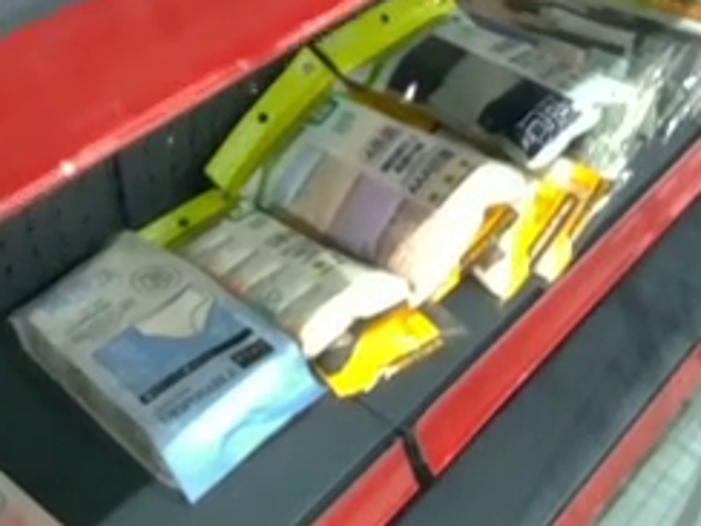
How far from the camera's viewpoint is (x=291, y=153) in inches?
30.07

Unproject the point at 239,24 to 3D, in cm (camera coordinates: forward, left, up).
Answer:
(27.8, 3.4, 7.1)

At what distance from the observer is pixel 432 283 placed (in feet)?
2.264

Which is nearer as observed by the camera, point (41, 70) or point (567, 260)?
point (41, 70)

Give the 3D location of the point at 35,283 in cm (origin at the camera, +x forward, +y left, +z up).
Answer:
(71.6, 24.6, -1.6)

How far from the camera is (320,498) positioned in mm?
600

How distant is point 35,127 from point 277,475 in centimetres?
40.9

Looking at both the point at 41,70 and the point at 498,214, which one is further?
the point at 498,214

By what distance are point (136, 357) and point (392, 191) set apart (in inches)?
9.13

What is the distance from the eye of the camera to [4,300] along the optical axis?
69.5 cm

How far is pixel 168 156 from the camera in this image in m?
0.766

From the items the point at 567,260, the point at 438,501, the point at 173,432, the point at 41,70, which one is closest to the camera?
the point at 41,70

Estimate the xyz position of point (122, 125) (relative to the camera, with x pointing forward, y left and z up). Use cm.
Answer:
(25.5, 6.4, 3.8)

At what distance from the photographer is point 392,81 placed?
786 mm

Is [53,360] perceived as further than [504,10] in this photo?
No

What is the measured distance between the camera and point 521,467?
3.383 feet

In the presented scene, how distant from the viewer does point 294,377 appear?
0.624 meters

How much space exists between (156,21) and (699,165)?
2.326ft

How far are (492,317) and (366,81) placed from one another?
0.231m

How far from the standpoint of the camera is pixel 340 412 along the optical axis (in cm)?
64.3

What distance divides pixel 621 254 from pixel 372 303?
0.240m

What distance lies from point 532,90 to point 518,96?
0.012 metres

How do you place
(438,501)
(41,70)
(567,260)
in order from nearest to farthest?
(41,70)
(567,260)
(438,501)
